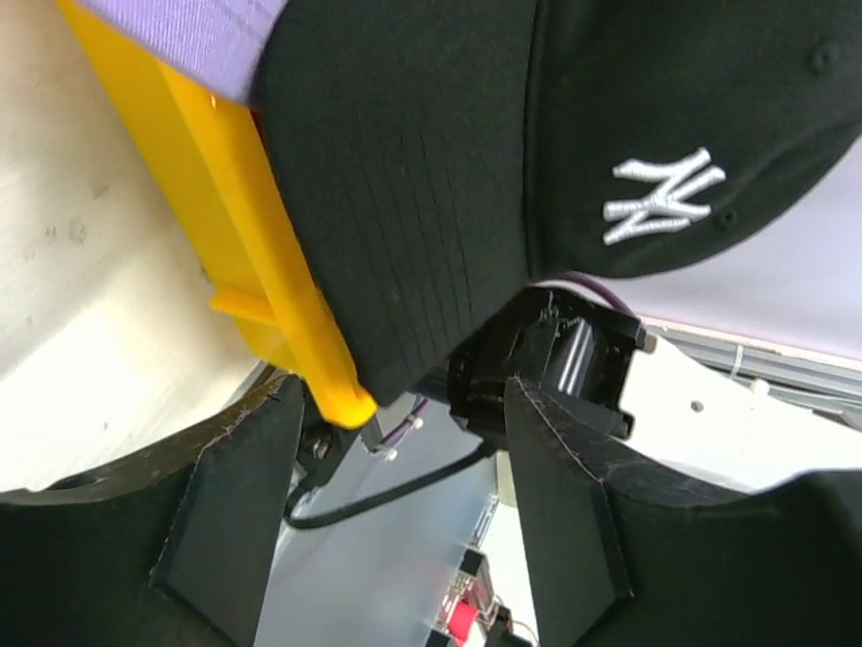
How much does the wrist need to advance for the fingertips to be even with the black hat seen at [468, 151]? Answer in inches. roughly 2.0 inches
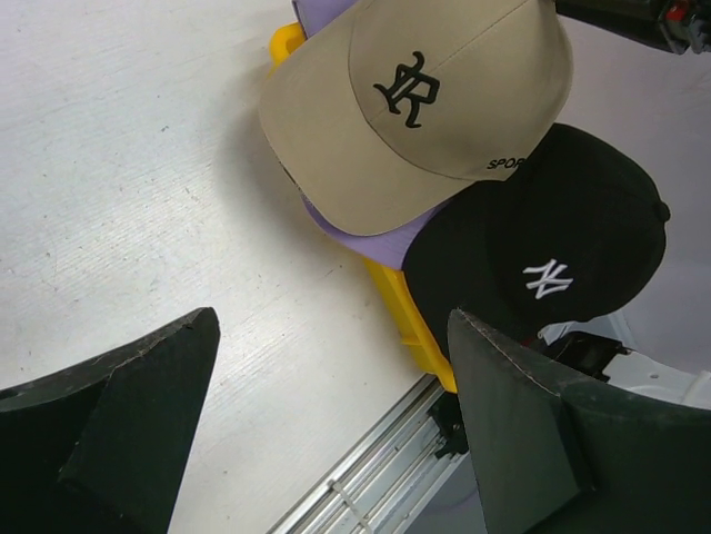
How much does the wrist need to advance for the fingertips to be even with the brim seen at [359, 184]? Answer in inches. roughly 7.3 inches
